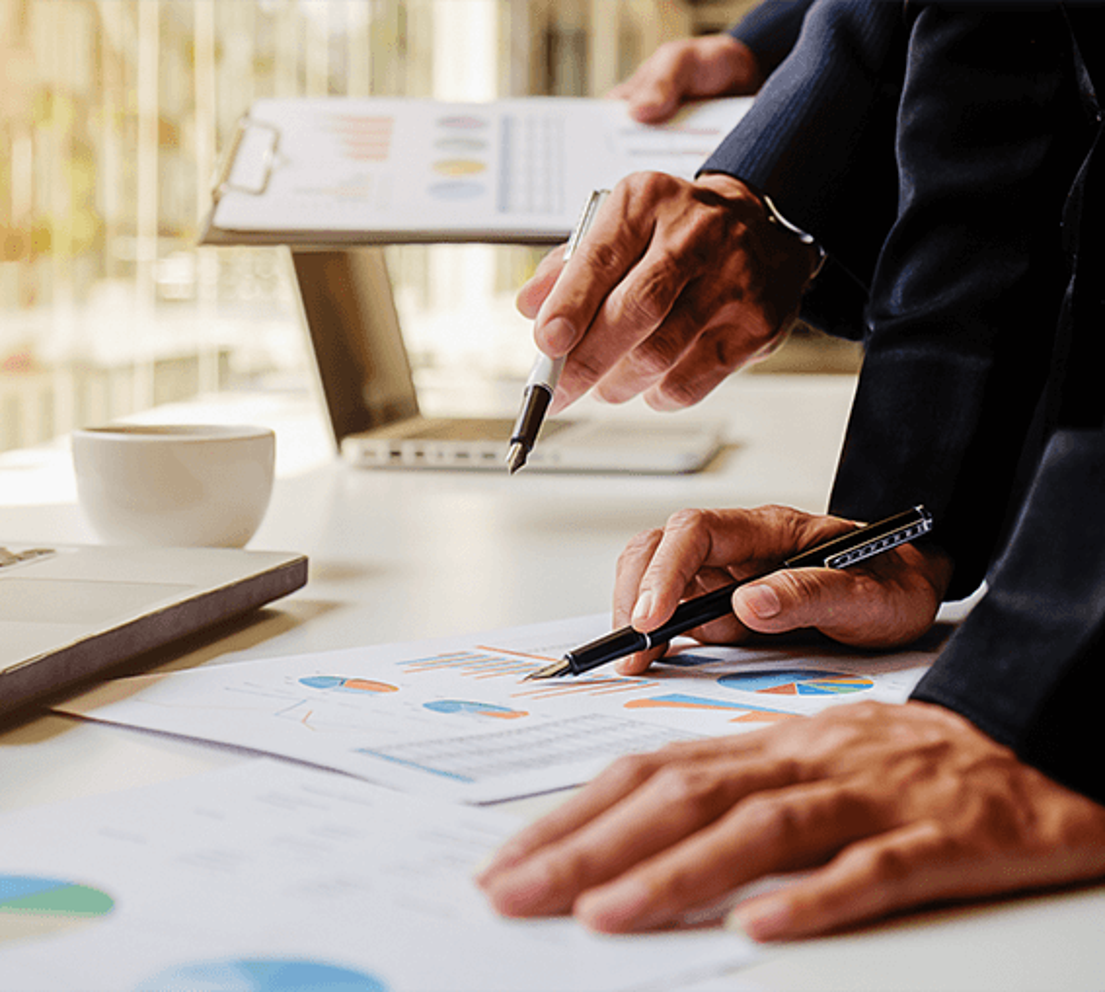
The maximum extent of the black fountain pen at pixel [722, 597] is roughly 14.8 cm.
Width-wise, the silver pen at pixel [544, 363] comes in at 1.0 cm.
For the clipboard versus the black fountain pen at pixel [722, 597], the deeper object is the clipboard.
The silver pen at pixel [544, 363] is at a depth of 74.2 cm.
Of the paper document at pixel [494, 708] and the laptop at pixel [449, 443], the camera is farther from the laptop.
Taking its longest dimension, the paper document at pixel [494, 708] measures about 26.2 cm.
